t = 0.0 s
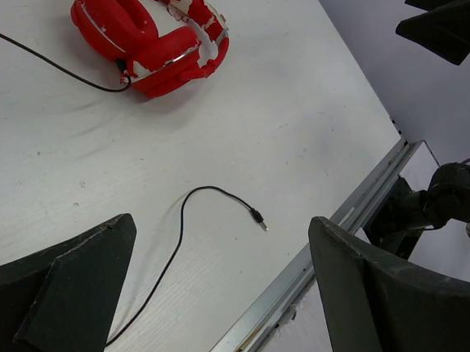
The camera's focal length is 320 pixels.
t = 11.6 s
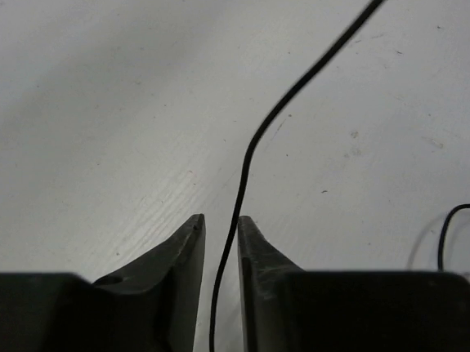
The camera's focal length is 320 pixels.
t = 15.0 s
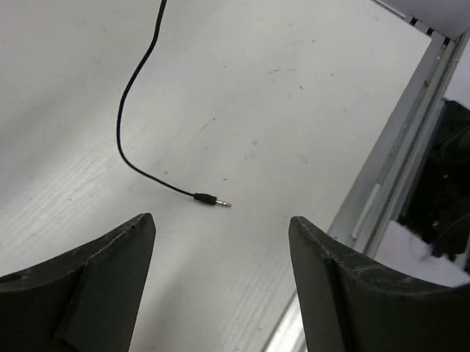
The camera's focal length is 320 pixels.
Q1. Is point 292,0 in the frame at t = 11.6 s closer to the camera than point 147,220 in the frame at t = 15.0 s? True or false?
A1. False.

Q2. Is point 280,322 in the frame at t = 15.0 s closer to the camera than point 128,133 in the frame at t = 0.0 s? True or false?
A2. True.

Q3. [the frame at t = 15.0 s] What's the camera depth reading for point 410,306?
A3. ~0.048 metres.

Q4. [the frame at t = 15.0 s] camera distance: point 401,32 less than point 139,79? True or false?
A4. False.

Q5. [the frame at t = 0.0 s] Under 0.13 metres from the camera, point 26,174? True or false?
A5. False.

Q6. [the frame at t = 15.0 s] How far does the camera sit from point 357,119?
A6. ~0.372 metres.

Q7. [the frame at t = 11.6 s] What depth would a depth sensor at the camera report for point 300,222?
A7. ~0.194 metres.

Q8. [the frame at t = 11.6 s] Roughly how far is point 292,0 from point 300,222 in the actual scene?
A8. ~0.243 metres.

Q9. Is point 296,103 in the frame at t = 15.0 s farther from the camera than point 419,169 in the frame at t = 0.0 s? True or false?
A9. False.

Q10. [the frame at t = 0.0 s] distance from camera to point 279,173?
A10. ~0.453 metres.

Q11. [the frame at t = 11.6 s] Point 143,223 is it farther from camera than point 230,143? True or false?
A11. False.

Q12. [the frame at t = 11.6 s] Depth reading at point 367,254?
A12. ~0.180 metres.

